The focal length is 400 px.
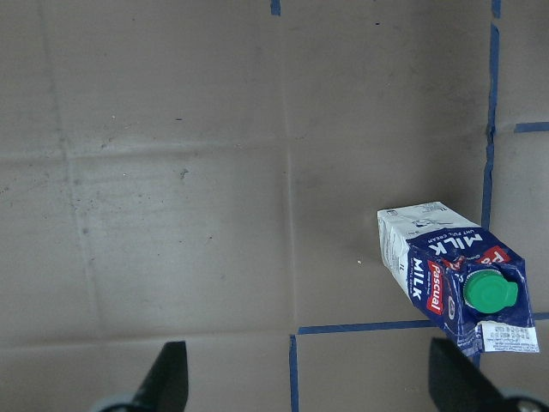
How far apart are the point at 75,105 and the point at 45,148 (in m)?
0.062

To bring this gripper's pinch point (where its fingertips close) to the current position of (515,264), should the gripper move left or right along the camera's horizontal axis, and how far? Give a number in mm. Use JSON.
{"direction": "right", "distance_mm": 164}

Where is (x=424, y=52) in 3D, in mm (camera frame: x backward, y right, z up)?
(-428, 160, 166)

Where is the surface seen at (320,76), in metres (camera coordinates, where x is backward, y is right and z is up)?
(-0.433, 0.049, 0.142)

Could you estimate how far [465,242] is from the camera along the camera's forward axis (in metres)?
0.342

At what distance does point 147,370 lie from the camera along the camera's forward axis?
51.2 centimetres

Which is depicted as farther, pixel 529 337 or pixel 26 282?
pixel 26 282

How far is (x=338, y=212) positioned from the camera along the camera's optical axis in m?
0.467

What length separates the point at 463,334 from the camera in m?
0.296

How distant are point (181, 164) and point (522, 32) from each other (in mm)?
398

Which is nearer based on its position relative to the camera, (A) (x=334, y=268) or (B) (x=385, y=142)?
(B) (x=385, y=142)

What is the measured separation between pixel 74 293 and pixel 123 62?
0.280 meters

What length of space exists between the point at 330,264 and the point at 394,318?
0.357 feet

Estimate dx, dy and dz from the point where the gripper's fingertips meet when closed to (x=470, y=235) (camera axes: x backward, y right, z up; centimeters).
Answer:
(-18.5, 15.7, 3.3)

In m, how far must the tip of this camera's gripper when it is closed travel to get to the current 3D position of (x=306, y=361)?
0.379

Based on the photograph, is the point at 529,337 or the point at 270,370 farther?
the point at 270,370

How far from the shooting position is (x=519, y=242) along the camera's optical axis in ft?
1.563

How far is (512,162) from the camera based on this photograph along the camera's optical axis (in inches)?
17.92

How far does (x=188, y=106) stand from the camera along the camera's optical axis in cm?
43.9

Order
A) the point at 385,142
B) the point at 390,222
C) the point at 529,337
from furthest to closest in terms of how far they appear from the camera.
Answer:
the point at 385,142 > the point at 390,222 > the point at 529,337

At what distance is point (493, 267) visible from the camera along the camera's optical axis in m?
0.294

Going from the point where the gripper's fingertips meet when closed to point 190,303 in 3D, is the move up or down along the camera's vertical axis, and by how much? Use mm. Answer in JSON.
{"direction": "down", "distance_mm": 61}

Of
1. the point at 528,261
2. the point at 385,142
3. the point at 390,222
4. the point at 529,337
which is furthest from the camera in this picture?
the point at 528,261

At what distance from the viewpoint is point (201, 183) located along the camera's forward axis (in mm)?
459

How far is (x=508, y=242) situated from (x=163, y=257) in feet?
1.358

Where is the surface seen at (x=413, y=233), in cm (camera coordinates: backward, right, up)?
(-37.5, 13.0, -2.5)

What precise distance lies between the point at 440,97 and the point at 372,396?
383 mm
